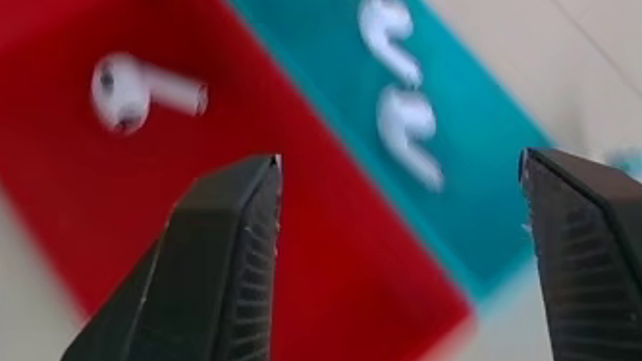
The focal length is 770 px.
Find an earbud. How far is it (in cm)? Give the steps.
Pixel: (130, 85)
Edge pixels: (134, 130), (157, 68)
Span in pixels = sqrt((157 - 134)**2 + (130 - 68)**2) = 66 px
Actual span ~ 2.1 cm
Distance from the camera = focal length * actual span / span in pixels = 770 * 2.1 / 66 = 24.5 cm
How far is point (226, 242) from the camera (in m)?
0.072
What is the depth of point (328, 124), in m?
0.229
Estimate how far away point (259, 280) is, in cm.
7.9
